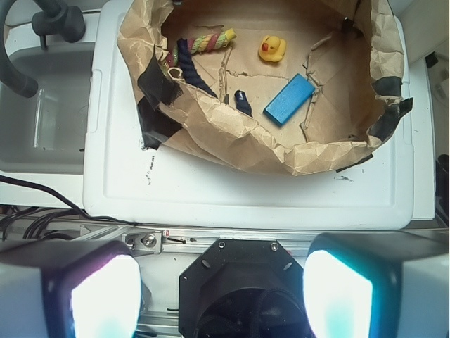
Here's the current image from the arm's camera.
Does the duck come in wider than 3 inches? True or false?

False

To move the white tray near (232, 190) onto the spot where the duck near (273, 49) is, which way and how far in camera left/right, up/down and forward/back?

Right by 1.9 inches, up by 6.6 inches, back by 0.3 inches

Is the block near (290, 100) located up or down from the duck, as seen in the picture?

Down

